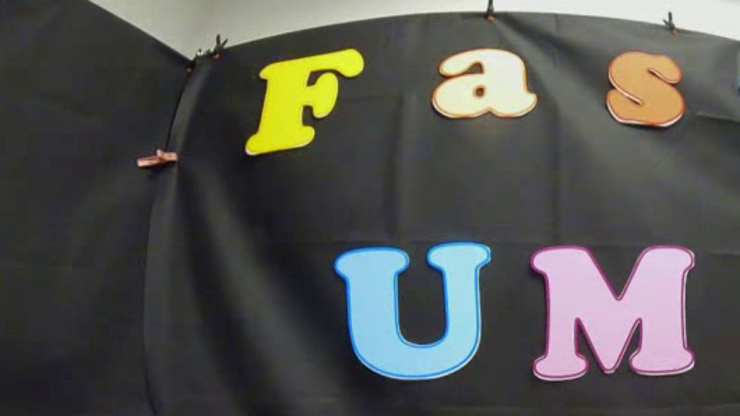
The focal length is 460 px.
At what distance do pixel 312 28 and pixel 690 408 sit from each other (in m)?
1.493

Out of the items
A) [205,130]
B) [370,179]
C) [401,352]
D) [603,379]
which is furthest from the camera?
[205,130]

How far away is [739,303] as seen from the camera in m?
0.675

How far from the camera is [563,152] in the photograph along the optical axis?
91.9 centimetres

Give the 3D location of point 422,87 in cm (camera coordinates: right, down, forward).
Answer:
(10.7, -34.3, 107.5)

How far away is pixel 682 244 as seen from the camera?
2.508 ft

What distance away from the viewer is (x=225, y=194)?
1.114m

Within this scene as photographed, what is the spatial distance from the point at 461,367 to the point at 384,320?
0.634 ft

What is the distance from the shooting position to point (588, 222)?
842 mm

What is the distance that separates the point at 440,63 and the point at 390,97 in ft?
0.534

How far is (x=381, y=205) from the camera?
984mm

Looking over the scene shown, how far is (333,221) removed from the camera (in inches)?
39.52

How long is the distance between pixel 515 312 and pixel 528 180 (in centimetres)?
32.2

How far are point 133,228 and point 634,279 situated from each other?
3.811ft

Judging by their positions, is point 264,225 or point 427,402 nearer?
point 427,402

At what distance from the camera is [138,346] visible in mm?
943

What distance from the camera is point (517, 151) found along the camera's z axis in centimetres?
94.8

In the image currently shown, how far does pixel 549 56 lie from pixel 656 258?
2.125 ft

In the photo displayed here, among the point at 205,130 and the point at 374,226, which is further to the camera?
the point at 205,130

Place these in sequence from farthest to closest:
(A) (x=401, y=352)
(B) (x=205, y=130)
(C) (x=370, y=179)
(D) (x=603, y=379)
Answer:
(B) (x=205, y=130) > (C) (x=370, y=179) > (A) (x=401, y=352) > (D) (x=603, y=379)

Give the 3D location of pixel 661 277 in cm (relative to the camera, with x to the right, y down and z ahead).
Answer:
(58.1, 13.1, 75.4)

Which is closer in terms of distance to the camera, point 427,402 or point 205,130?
point 427,402

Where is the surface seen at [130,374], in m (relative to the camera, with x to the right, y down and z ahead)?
(-0.596, 0.372, 0.890)
